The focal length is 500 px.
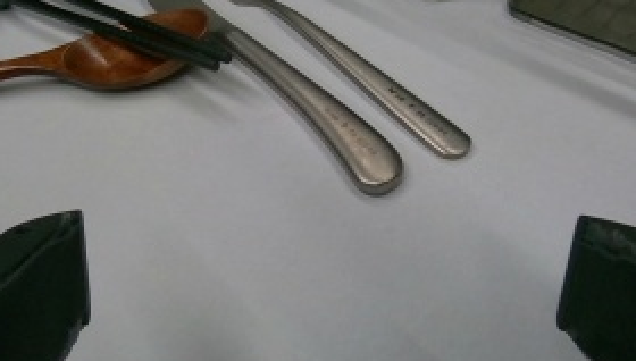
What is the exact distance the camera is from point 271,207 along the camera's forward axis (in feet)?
0.526

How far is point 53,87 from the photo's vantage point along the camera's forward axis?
21.1cm

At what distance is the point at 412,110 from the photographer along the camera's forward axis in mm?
184

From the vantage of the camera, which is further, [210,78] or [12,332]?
[210,78]

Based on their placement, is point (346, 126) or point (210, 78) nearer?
point (346, 126)

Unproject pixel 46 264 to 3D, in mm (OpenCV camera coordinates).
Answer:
(-37, 12, 64)

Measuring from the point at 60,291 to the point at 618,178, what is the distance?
160 mm

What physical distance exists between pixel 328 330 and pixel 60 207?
103 mm

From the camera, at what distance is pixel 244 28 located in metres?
0.230

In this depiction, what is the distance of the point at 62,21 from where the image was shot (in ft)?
0.790

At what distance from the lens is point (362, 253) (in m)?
0.147

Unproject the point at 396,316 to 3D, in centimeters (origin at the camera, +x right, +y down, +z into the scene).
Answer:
(2.1, 3.6, 13.4)

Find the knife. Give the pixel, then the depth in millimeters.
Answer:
(291, 98), 192 millimeters

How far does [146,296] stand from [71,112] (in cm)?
10.0

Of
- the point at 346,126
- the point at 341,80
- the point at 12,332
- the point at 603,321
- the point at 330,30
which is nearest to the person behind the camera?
the point at 12,332

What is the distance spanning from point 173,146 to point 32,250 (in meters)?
0.122

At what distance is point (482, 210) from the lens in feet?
0.509

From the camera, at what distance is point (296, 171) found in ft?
0.558
